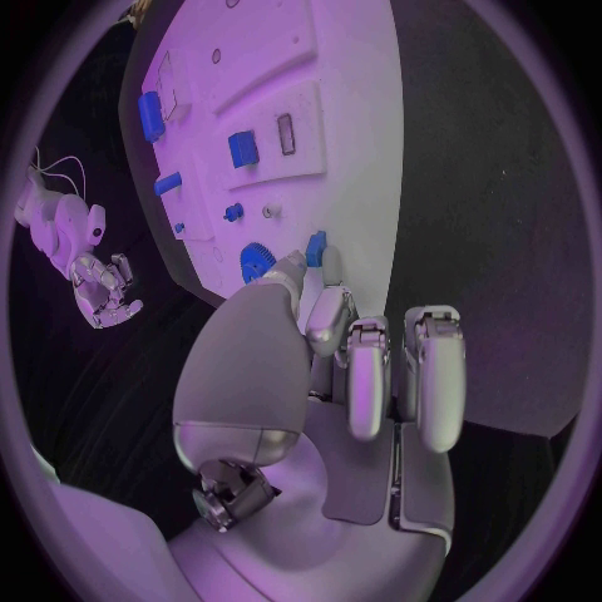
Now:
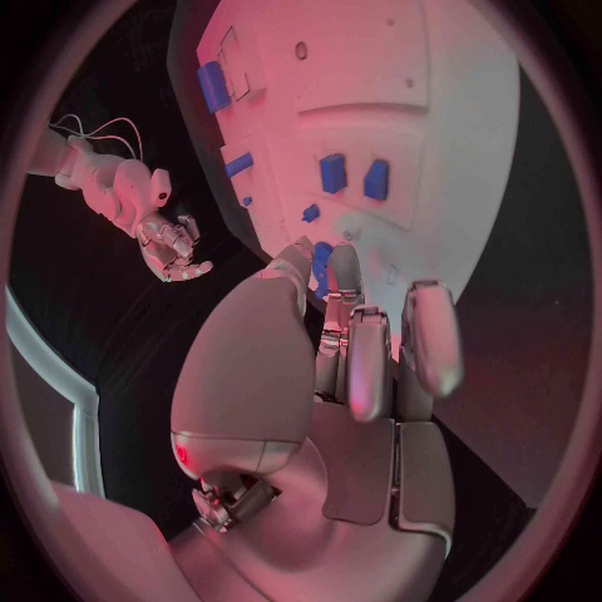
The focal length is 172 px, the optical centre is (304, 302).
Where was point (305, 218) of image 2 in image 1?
[227, 217]
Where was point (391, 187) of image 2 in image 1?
[296, 137]
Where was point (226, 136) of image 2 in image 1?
[161, 165]
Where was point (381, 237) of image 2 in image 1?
[300, 201]
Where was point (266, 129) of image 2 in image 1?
[192, 143]
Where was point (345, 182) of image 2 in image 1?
[257, 157]
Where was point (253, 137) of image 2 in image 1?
[181, 153]
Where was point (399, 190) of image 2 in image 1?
[303, 134]
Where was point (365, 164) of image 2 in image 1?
[270, 128]
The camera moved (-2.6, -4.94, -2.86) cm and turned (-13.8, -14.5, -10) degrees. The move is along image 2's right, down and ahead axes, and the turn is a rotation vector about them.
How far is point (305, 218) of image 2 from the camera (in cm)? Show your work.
Same point in image 1: (227, 217)
Lens distortion: too large to triangulate
Depth: about 18.3 cm
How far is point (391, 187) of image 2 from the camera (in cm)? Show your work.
Same point in image 1: (296, 137)
Lens distortion: too large to triangulate
Depth: about 9.9 cm
